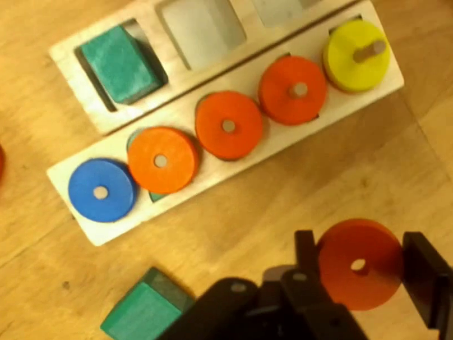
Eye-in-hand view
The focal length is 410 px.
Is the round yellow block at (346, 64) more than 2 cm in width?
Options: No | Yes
Yes
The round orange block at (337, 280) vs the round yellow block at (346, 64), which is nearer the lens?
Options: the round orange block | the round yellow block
the round orange block
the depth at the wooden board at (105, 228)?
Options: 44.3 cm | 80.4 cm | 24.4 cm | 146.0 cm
24.4 cm
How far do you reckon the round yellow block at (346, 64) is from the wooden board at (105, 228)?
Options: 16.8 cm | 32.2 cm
16.8 cm
